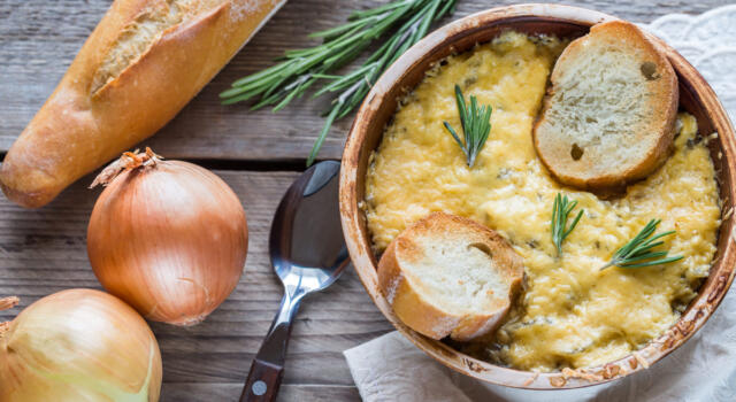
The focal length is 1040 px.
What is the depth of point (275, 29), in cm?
54.3
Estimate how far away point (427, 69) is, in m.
0.478
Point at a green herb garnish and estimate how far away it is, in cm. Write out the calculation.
Pixel: (642, 249)
Opposite edges: (600, 269), (674, 232)
Apparent size = sqrt((674 - 600)^2 + (269 - 232)^2) = 83 px
Physical size: about 3.5 cm
Distance from the camera = focal length * physical size / apparent size = 1040 * 3.5 / 83 = 43.9 cm
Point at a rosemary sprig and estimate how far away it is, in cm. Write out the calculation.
Pixel: (472, 125)
Opposite edges: (458, 85), (472, 167)
Apparent size = sqrt((472 - 458)^2 + (167 - 85)^2) = 83 px
Physical size: about 3.6 cm
Distance from the camera = focal length * physical size / apparent size = 1040 * 3.6 / 83 = 45.1 cm
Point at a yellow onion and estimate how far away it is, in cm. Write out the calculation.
Pixel: (166, 237)
Opposite edges: (120, 159), (212, 310)
Apparent size = sqrt((212 - 120)^2 + (310 - 159)^2) = 177 px
Physical size: about 8.2 cm
Distance from the camera = focal length * physical size / apparent size = 1040 * 8.2 / 177 = 48.2 cm
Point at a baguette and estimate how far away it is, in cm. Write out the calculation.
Pixel: (607, 109)
Opposite edges: (582, 187), (635, 25)
Apparent size = sqrt((635 - 582)^2 + (187 - 25)^2) = 170 px
Physical size: about 7.6 cm
Distance from the camera = focal length * physical size / apparent size = 1040 * 7.6 / 170 = 46.5 cm
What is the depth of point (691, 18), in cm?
52.0
